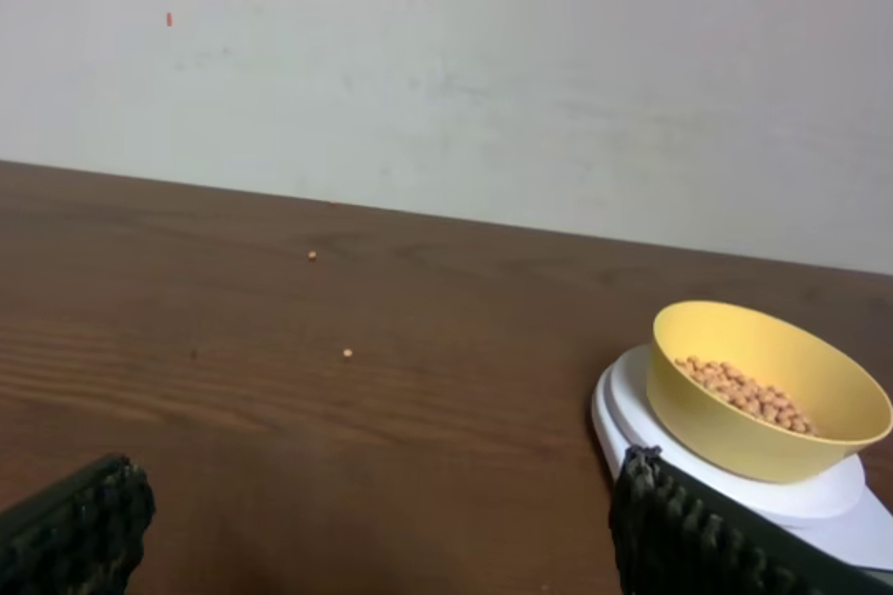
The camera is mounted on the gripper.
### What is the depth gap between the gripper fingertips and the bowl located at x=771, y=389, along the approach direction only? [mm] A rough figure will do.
About 206 mm.

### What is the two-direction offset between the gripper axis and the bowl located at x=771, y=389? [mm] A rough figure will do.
Right 243 mm, then down 126 mm.

